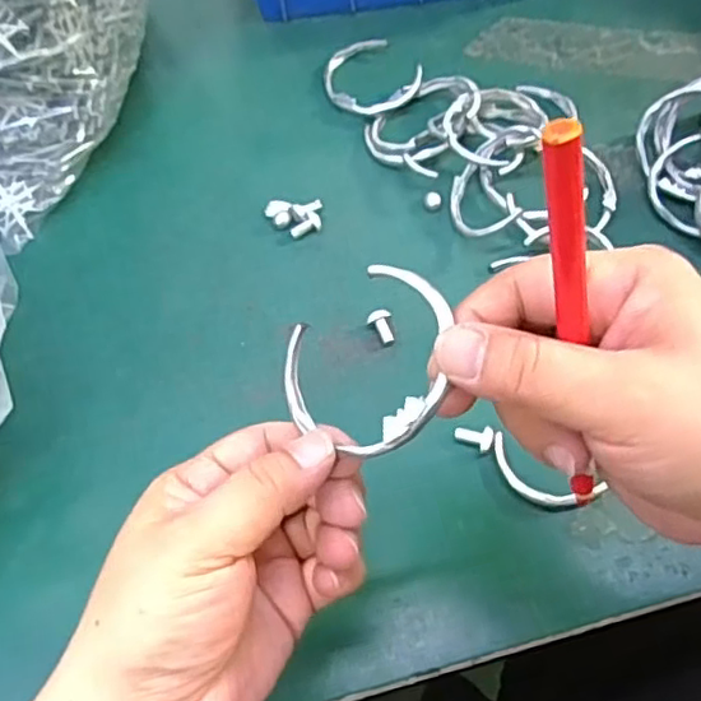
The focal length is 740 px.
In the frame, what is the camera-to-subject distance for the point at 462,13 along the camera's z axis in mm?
501

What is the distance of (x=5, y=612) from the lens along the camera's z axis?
12.82 inches

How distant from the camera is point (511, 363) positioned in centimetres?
20.5

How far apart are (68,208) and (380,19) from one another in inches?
9.54

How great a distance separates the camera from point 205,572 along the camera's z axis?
21.4 centimetres

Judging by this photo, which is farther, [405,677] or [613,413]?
[405,677]

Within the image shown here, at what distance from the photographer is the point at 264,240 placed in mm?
417

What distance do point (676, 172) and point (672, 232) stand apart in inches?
1.46

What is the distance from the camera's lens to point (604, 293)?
0.695ft

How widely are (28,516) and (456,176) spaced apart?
0.936 ft

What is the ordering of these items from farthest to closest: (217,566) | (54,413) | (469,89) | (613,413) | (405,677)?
(469,89)
(54,413)
(405,677)
(217,566)
(613,413)

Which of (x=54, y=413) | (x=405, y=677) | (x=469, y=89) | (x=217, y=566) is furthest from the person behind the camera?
(x=469, y=89)

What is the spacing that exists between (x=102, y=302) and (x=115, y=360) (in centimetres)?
3.7

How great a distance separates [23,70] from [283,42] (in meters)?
0.17

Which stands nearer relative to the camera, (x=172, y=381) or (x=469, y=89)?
(x=172, y=381)

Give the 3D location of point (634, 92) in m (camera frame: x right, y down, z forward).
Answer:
(0.171, -0.156, 0.447)

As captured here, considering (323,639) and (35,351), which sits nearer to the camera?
(323,639)

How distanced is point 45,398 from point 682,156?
377 millimetres

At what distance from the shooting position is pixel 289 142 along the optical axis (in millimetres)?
451

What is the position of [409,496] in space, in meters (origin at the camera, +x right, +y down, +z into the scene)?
(0.027, 0.068, 0.344)

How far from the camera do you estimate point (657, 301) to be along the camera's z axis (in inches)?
8.00

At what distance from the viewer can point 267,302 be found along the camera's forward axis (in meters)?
0.40

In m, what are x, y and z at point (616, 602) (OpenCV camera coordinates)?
(0.112, 0.106, 0.311)
